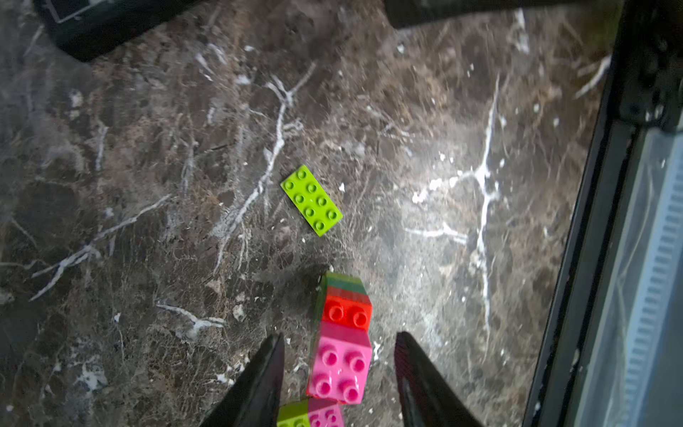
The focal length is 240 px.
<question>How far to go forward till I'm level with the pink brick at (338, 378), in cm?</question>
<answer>Roughly 2 centimetres.</answer>
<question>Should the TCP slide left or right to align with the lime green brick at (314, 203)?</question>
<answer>Confirmed: left.</answer>
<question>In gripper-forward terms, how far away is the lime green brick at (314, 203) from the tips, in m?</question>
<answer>That'd be 0.16 metres.</answer>
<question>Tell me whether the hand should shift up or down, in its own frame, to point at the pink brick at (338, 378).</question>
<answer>It's down.</answer>
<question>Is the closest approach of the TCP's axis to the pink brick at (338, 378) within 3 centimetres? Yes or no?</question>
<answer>no</answer>
